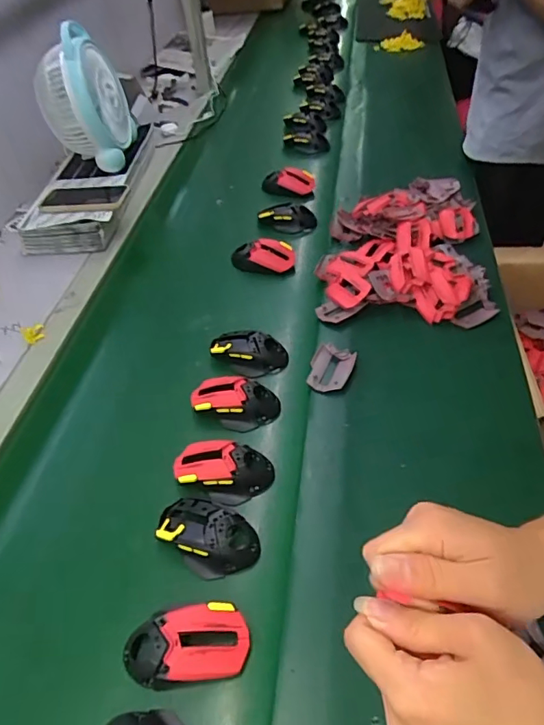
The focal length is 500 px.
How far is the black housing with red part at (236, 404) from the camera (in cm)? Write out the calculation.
Opposite edges: (199, 384), (275, 420)
Real size ≈ 11.4 cm
Size in the image = sqrt((275 - 199)^2 + (420 - 384)^2) = 84 px
Depth = focal length * real size / size in the image = 500 * 11.4 / 84 = 67.9 cm
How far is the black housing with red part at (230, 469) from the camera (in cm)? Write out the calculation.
Opposite edges: (183, 449), (268, 489)
Real size ≈ 11.4 cm
Size in the image = sqrt((268 - 183)^2 + (489 - 449)^2) = 94 px
Depth = focal length * real size / size in the image = 500 * 11.4 / 94 = 60.6 cm
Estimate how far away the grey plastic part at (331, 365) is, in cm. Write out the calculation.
Opposite edges: (334, 346), (319, 393)
Real size ≈ 7.1 cm
Size in the image = sqrt((334 - 319)^2 + (393 - 346)^2) = 49 px
Depth = focal length * real size / size in the image = 500 * 7.1 / 49 = 72.4 cm
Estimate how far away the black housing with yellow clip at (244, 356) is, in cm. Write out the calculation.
Opposite edges: (209, 353), (288, 353)
Real size ≈ 11.8 cm
Size in the image = 288 - 209 = 79 px
Depth = focal length * real size / size in the image = 500 * 11.8 / 79 = 74.7 cm
